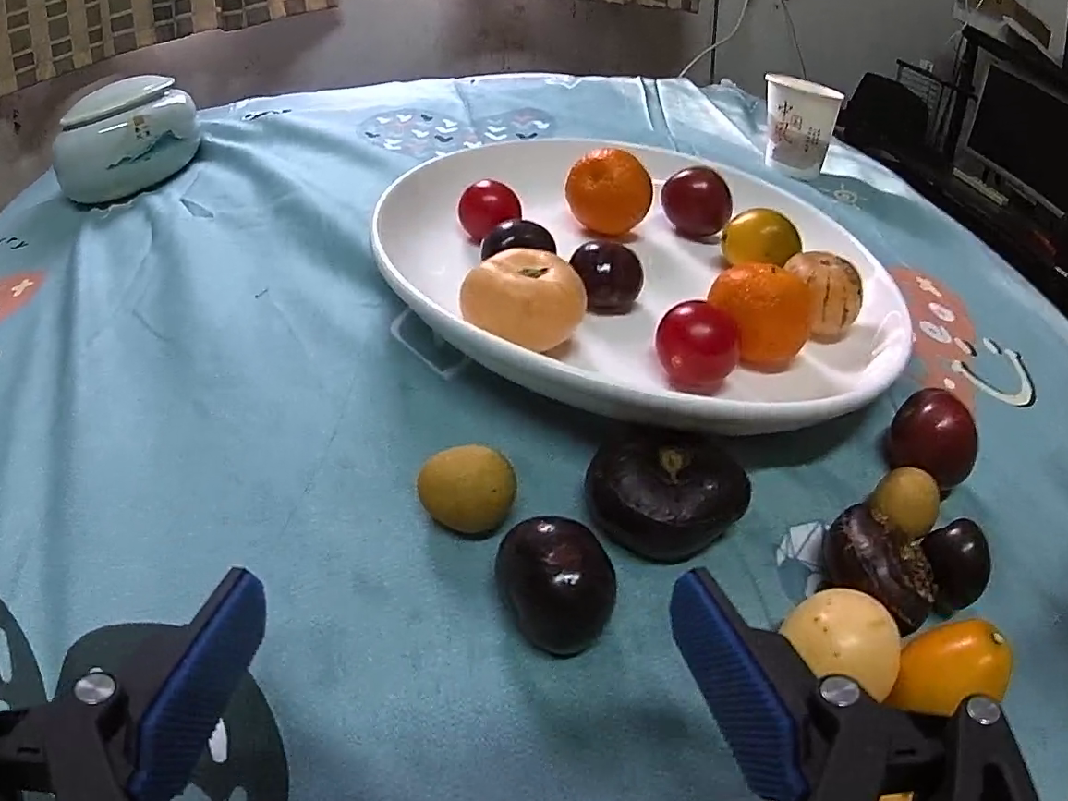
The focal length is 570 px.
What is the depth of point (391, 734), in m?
0.12
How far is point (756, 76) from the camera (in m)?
0.99
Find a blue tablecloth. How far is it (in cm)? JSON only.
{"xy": [115, 421], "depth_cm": 19.3}
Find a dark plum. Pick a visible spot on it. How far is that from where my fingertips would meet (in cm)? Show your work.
Where the fingertips would meet: at (464, 565), depth ~ 13.1 cm
Dark plum: at (554, 584), depth ~ 12.8 cm
Forward = object depth - fingertip depth = 12.8 - 13.1 = -0.3 cm
Right of the fingertips ~ 2.1 cm
Down from the fingertips ~ 0.4 cm
Distance = sqrt(forward**2 + right**2 + down**2) = sqrt((-0.3)**2 + 2.1**2 + 0.4**2) = 2.2 cm
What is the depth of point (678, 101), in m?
0.53
